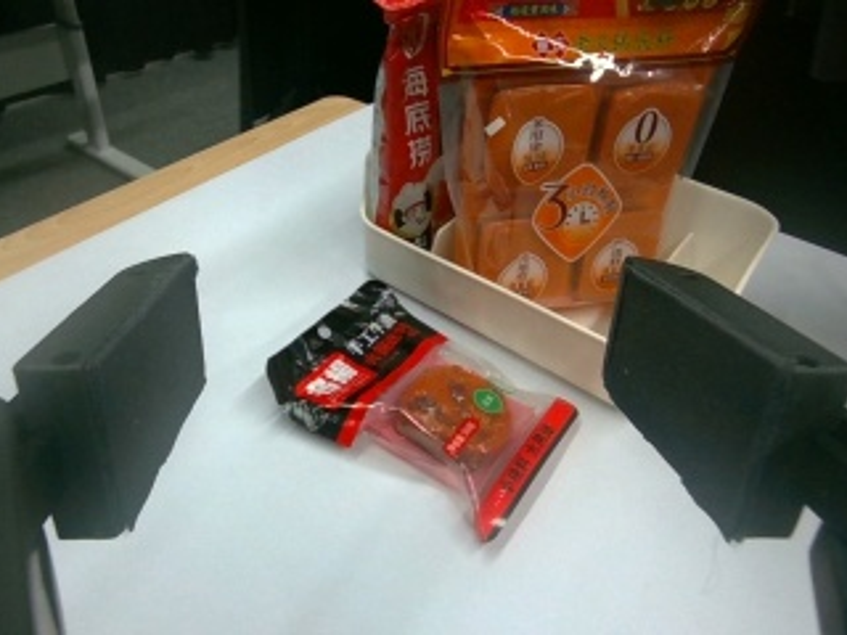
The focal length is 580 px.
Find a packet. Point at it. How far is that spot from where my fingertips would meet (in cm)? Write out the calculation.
Where the fingertips would meet: pixel (395, 293), depth ≈ 10.8 cm
Packet: pixel (371, 377), depth ≈ 33.0 cm
Ahead = object depth - fingertip depth = 33.0 - 10.8 = 22.2 cm
Right of the fingertips ≈ -0.4 cm
Down from the fingertips ≈ 3.8 cm
Total distance = √(ahead² + right² + down²) = √(22.2² + (-0.4)² + 3.8²) = 22.5 cm
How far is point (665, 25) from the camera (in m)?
0.318
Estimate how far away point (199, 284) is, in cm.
40.1
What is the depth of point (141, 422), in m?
0.085
